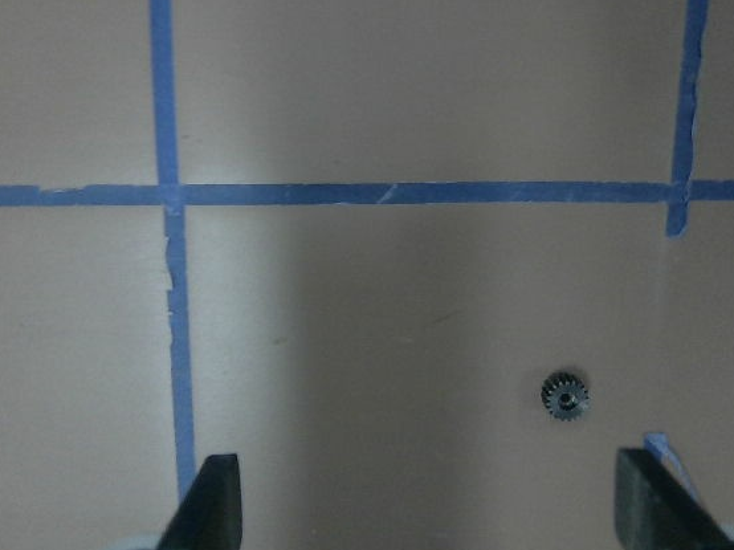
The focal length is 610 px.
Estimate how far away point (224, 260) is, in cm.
30.2
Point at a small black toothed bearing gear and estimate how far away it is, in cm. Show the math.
Pixel: (565, 396)
Opposite edges: (551, 375), (579, 417)
Size in the image = √((579 - 551)² + (417 - 375)²) = 50 px
Actual size ≈ 2.5 cm
Depth = focal length × actual size / size in the image = 610 × 2.5 / 50 = 30.5 cm
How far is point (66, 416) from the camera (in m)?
0.316
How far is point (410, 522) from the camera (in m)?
0.325
